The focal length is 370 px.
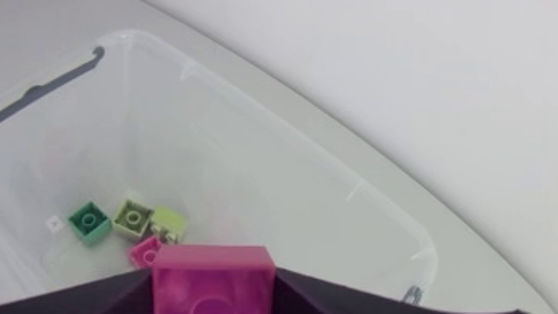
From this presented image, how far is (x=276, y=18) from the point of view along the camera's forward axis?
511 mm

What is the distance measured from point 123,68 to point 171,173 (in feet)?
0.334

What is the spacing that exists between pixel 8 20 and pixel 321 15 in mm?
553

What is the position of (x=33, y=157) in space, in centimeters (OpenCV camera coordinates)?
(-18.9, -0.2, 23.9)

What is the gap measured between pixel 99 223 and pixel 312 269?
0.672ft

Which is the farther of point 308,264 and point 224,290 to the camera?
point 308,264

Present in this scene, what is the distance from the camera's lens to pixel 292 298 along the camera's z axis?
0.076m

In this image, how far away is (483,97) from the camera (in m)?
0.397

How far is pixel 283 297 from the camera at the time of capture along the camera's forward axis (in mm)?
84

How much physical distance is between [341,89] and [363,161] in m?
0.109

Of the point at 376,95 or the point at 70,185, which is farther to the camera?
the point at 376,95

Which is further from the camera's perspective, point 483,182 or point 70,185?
point 483,182

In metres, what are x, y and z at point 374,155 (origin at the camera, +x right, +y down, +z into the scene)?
(0.136, -0.003, 0.507)

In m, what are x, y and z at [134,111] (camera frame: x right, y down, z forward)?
(-0.124, -0.041, 0.299)

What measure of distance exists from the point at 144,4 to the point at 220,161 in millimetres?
496

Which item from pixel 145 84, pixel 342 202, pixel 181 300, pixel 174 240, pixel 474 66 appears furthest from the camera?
pixel 474 66

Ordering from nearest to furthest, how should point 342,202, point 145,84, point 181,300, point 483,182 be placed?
point 181,300
point 342,202
point 145,84
point 483,182

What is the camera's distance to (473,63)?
384mm

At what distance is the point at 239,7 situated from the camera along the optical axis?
1.750 feet

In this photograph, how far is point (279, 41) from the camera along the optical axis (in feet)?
1.735

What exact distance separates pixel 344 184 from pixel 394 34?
0.284 m

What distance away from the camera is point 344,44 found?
47.5cm

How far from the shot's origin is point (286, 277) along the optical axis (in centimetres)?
8.6
